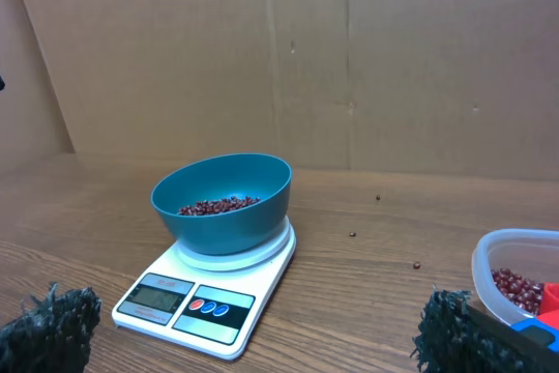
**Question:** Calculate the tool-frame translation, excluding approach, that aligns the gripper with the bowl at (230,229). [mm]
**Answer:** 35 mm left, 111 mm down.

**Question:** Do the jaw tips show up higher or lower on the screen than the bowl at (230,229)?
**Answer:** Lower.

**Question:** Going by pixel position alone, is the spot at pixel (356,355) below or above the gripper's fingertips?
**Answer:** Below.

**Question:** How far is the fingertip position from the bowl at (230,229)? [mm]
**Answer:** 248 mm.

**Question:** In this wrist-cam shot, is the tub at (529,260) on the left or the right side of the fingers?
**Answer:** Right.

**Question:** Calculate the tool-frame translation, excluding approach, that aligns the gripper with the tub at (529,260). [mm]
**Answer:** 228 mm right, 107 mm down.

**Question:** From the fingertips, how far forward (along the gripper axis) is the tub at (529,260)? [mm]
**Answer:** 164 mm.

